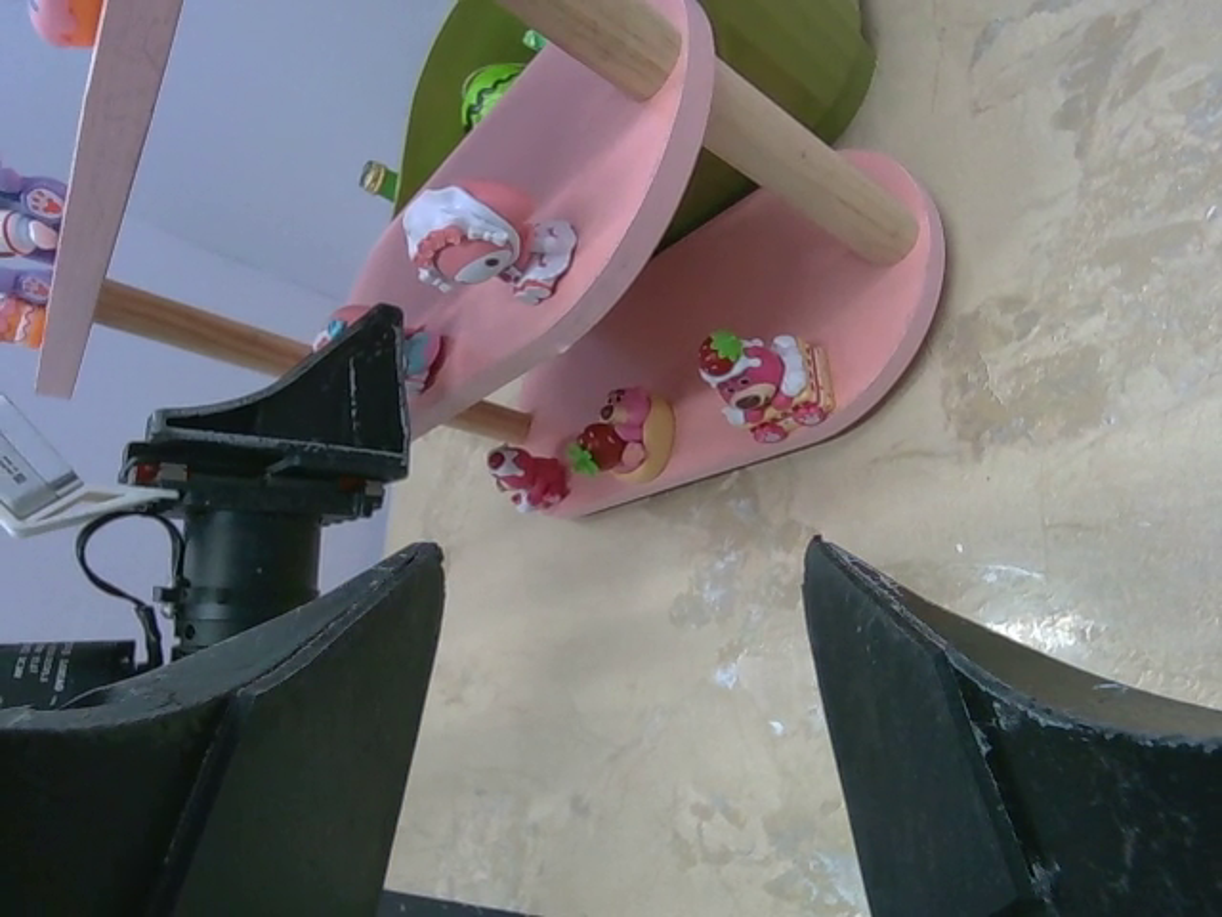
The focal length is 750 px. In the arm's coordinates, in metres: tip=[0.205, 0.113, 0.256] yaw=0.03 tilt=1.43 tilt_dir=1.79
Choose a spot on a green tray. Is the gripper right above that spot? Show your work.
Green tray: pixel (799, 48)
Where the gripper would land: (1122, 692)
Offset right in the picture ≈ -0.042 m
Offset up in the picture ≈ 0.352 m
Picture right, in the arm's axes = (cos(yaw), sin(yaw)) = (cos(0.03), sin(0.03)) = (1.000, 0.030)
Picture up, in the arm's axes = (-sin(yaw), cos(yaw)) = (-0.030, 1.000)
Move = offset right × picture right + offset up × picture up = -0.042 × (1.000, 0.030) + 0.352 × (-0.030, 1.000) = (-0.053, 0.351) m
Target = tip + move = (0.205, 0.113) + (-0.053, 0.351) = (0.152, 0.464) m
Length of the move = √((-0.053)² + 0.351²) = 0.355 m
Lined up (within 0.02 m)? 0.355 ≥ 0.02, so no
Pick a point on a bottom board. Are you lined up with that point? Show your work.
Bottom board: pixel (757, 272)
Where the gripper would land: (1122, 692)
Offset right in the picture ≈ -0.123 m
Offset up in the picture ≈ 0.266 m
Picture right, in the arm's axes = (cos(yaw), sin(yaw)) = (cos(0.03), sin(0.03)) = (1.000, 0.030)
Picture up, in the arm's axes = (-sin(yaw), cos(yaw)) = (-0.030, 1.000)
Move = offset right × picture right + offset up × picture up = -0.123 × (1.000, 0.030) + 0.266 × (-0.030, 1.000) = (-0.131, 0.262) m
Target = tip + move = (0.205, 0.113) + (-0.131, 0.262) = (0.074, 0.375) m
Length of the move = √((-0.131)² + 0.262²) = 0.293 m
Lined up (within 0.02 m)? 0.293 ≥ 0.02, so no
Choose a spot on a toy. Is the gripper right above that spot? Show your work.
Toy: pixel (774, 386)
Where the gripper would land: (1122, 692)
Offset right in the picture ≈ -0.093 m
Offset up in the picture ≈ 0.155 m
Picture right, in the arm's axes = (cos(yaw), sin(yaw)) = (cos(0.03), sin(0.03)) = (1.000, 0.030)
Picture up, in the arm's axes = (-sin(yaw), cos(yaw)) = (-0.030, 1.000)
Move = offset right × picture right + offset up × picture up = -0.093 × (1.000, 0.030) + 0.155 × (-0.030, 1.000) = (-0.098, 0.152) m
Target = tip + move = (0.205, 0.113) + (-0.098, 0.152) = (0.107, 0.265) m
Length of the move = √((-0.098)² + 0.152²) = 0.181 m
Lined up (within 0.02 m)? 0.181 ≥ 0.02, so no
